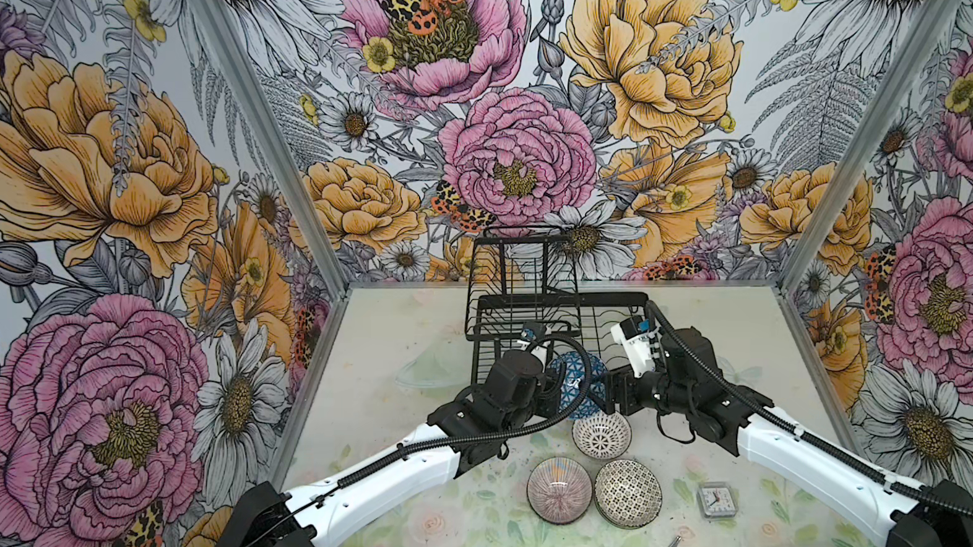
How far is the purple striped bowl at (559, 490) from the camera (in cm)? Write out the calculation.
Actual size: about 11.6 cm
Opposite edges: (529, 476), (589, 505)
Size in the image = sqrt((589 - 529)^2 + (505 - 476)^2) = 67 px
Focal length: about 470 px
Distance = focal length * actual size / size in the image = 470 * 11.6 / 67 = 81.4 cm
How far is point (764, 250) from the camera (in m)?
1.208
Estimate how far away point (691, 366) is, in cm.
63.2
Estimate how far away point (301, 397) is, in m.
1.080
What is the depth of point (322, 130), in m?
0.954
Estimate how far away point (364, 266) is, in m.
1.240
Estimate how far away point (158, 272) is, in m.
0.690
